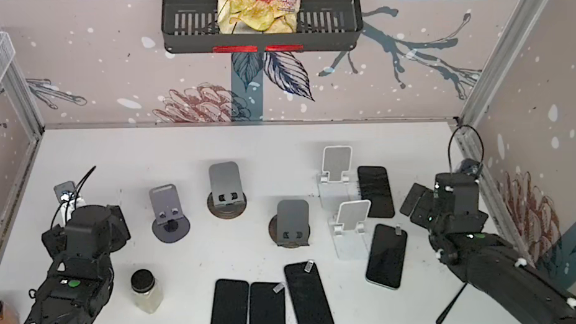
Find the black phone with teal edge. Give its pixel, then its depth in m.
(385, 267), 1.118 m
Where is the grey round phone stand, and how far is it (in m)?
(172, 225), 1.020 m
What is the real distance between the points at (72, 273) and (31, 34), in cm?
67.2
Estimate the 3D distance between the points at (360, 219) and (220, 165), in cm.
32.7
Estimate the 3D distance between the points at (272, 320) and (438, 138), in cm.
69.3
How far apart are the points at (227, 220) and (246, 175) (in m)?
0.149
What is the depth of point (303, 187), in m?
1.093
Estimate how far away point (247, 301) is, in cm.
90.4
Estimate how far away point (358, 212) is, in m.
0.944
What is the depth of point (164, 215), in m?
0.981
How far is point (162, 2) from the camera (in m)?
0.907
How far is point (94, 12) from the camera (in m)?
1.024
